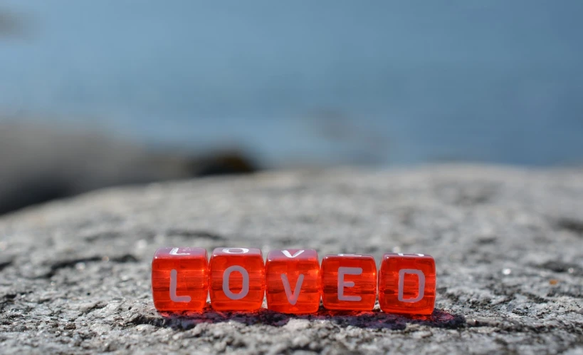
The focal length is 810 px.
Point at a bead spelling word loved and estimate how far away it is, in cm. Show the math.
Pixel: (290, 281)
Edges: (151, 277), (433, 284)
Span in the image = √((433 − 151)² + (284 − 277)²) = 282 px
Physical span ≈ 3.1 cm
Distance = focal length × physical span ÷ span in the image = 810 × 3.1 ÷ 282 = 8.9 cm
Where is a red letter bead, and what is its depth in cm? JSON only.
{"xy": [292, 281], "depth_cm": 8.8}
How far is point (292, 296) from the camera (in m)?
0.088
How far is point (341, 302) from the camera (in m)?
0.090
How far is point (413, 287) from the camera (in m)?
0.089
